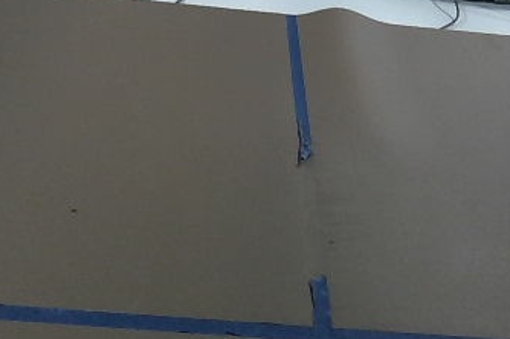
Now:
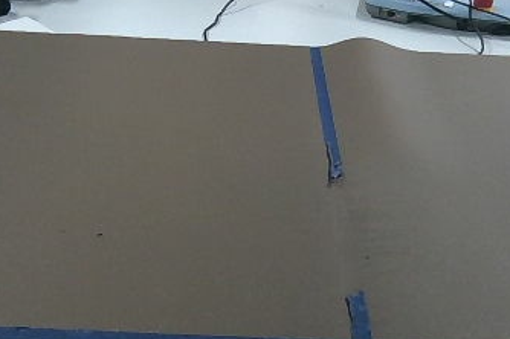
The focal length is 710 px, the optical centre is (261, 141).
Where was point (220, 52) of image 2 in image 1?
[197, 17]
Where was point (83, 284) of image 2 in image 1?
[57, 262]
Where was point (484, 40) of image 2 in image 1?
[460, 6]
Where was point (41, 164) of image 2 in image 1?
[17, 133]
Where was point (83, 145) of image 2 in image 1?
[58, 114]
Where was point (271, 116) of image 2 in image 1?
[245, 90]
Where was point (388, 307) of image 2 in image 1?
[349, 293]
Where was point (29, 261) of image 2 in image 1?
[5, 237]
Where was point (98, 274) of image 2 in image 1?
[72, 251]
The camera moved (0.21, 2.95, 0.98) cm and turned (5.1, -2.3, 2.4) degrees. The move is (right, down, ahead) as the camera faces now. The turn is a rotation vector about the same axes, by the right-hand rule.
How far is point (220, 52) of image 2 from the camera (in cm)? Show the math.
Same point in image 1: (197, 17)
Lens distortion: small
Without the rotation = (197, 17) rotated by (-5.1, 2.3, -2.4) degrees = (222, 84)
Parallax in y = 84 - 52 = 32 px
Pixels from centre = 84 - 141 = -57 px
Depth = (focal length · move down - pixels from centre · move ahead) / parallax = (710 · 2.95 - (-57) · 0.98) / 32 = (2094.5 - (-55.86)) / 32 = 2150.36 / 32 = 67.2 cm
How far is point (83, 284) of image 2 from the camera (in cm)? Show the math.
Same point in image 1: (57, 262)
Lens distortion: small
Without the rotation = (57, 262) rotated by (-5.1, 2.3, -2.4) degrees = (90, 335)
Parallax in y = 335 - 284 = 51 px
Pixels from centre = 335 - 141 = 194 px
Depth = (focal length · move down - pixels from centre · move ahead) / parallax = (710 · 2.95 - 194 · 0.98) / 51 = (2094.5 - 190.12) / 51 = 1904.38 / 51 = 37.3 cm
